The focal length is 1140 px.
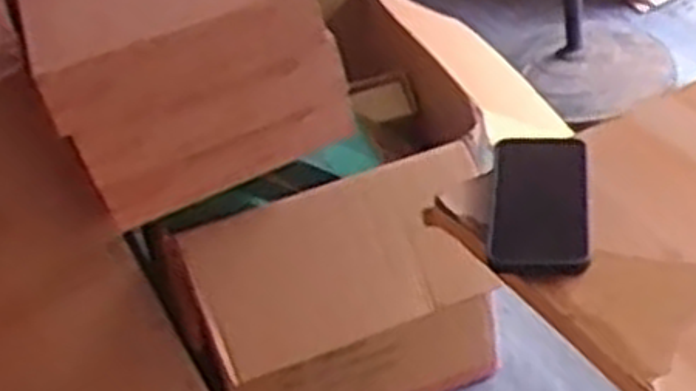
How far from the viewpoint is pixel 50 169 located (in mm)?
1333

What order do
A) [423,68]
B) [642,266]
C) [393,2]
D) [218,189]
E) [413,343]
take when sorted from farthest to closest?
[393,2], [423,68], [413,343], [218,189], [642,266]

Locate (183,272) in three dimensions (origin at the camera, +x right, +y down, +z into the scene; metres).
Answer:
(-0.212, 0.101, 1.515)

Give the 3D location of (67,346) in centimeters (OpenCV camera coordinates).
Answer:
(-35.8, 19.6, 151.7)

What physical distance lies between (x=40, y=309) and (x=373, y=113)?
25.73 inches

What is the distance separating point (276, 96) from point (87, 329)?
0.41 meters

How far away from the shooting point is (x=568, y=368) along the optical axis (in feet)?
5.92

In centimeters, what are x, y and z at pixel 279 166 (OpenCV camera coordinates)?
(-8.5, -3.7, 145.9)

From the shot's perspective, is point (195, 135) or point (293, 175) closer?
point (195, 135)

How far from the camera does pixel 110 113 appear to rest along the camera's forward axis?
1310 millimetres

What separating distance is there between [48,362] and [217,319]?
0.717ft

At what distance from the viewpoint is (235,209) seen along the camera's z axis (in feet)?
4.93

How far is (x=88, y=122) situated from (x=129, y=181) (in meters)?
0.09

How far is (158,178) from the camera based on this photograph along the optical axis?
1.38 meters

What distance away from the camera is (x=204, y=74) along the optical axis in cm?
132.1

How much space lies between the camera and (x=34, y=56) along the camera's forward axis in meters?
1.30

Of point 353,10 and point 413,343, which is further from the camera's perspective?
point 353,10

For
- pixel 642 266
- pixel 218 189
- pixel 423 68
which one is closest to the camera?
pixel 642 266

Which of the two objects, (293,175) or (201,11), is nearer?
(201,11)

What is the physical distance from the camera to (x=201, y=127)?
1.36 metres

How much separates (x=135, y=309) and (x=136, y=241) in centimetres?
10.8

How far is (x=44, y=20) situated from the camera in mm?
1401

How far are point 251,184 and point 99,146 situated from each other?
0.708 ft
